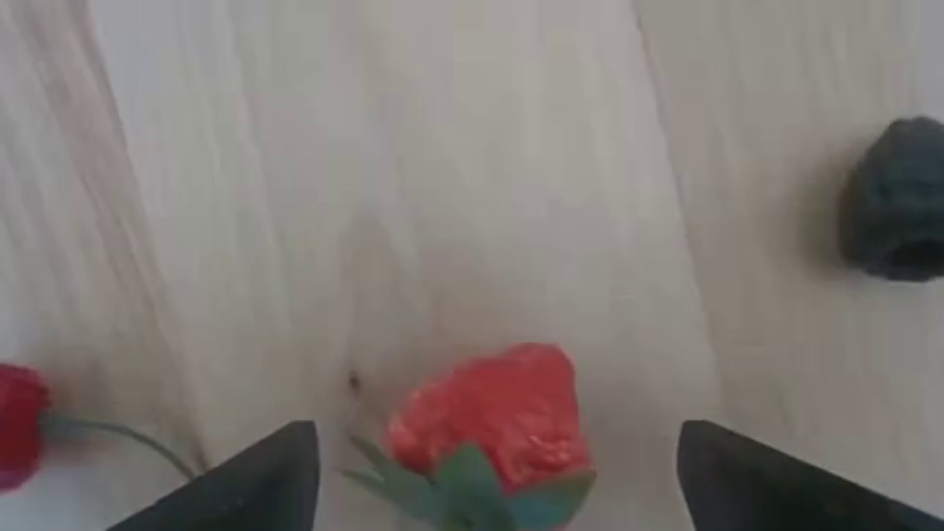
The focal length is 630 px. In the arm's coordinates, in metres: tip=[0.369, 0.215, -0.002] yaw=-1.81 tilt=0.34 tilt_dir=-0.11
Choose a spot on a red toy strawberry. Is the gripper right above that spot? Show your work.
Red toy strawberry: pixel (483, 446)
Spot straight below the gripper: (515, 458)
Error right in the picture: about -0.006 m
Error up in the picture: about 0.006 m
Picture right, in the arm's axes = (cos(yaw), sin(yaw)) = (cos(-1.81), sin(-1.81)) = (-0.237, -0.972)
Picture up, in the arm's axes = (-sin(yaw), cos(yaw)) = (0.972, -0.237)
Move = error right * picture right + error up * picture up = -0.006 * (-0.237, -0.972) + 0.006 * (0.972, -0.237) = (0.007, 0.004) m
Target = tip + move = (0.369, 0.215) + (0.007, 0.004) = (0.376, 0.219) m
Distance to move = sqrt(0.007^2 + 0.004^2) = 0.008 m
Lined up (within 0.02 m)? 0.008 < 0.02, so yes
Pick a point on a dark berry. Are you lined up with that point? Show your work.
Dark berry: pixel (925, 195)
Spot straight below the gripper: (515, 458)
Error right in the picture: about 0.063 m
Error up in the picture: about 0.044 m
Picture right, in the arm's axes = (cos(yaw), sin(yaw)) = (cos(-1.81), sin(-1.81)) = (-0.237, -0.972)
Picture up, in the arm's axes = (-sin(yaw), cos(yaw)) = (0.972, -0.237)
Move = error right * picture right + error up * picture up = 0.063 * (-0.237, -0.972) + 0.044 * (0.972, -0.237) = (0.028, -0.072) m
Target = tip + move = (0.369, 0.215) + (0.028, -0.072) = (0.397, 0.143) m
Distance to move = sqrt(0.028^2 + (-0.072)^2) = 0.077 m
Lined up (within 0.02 m)? 0.077 >= 0.02, so no
